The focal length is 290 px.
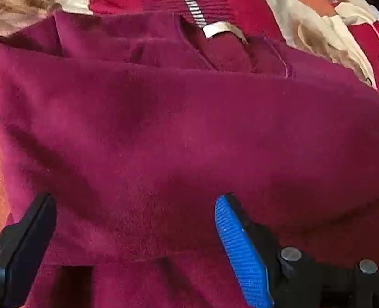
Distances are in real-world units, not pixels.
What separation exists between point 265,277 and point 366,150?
18.4cm

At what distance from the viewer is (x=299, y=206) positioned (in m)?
0.176

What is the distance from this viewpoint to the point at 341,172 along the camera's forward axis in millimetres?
192

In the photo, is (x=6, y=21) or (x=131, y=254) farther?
(x=6, y=21)

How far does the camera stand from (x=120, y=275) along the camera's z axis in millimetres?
144

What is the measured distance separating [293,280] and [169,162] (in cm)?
11.3

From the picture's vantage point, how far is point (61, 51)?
18.1cm

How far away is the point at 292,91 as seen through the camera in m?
0.207

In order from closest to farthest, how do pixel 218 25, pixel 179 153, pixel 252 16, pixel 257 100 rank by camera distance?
pixel 179 153 → pixel 257 100 → pixel 218 25 → pixel 252 16

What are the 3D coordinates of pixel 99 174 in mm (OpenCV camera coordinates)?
(-50, 12, 155)

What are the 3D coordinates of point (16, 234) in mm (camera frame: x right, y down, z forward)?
(-54, 28, 76)

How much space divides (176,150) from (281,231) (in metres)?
0.085

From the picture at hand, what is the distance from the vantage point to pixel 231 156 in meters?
0.181

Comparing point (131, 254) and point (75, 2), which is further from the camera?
point (75, 2)

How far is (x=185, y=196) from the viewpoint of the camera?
0.167m

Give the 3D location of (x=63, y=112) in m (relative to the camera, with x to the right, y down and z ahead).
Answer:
(-0.077, -0.025, 0.161)

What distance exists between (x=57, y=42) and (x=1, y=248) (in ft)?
0.535

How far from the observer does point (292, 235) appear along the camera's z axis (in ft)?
0.567

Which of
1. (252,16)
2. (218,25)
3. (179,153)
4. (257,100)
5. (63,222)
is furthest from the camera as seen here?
(252,16)

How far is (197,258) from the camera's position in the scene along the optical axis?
0.161m

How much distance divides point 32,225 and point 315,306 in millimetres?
89

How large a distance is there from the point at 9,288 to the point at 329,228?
19.2 cm

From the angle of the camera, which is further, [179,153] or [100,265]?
[179,153]
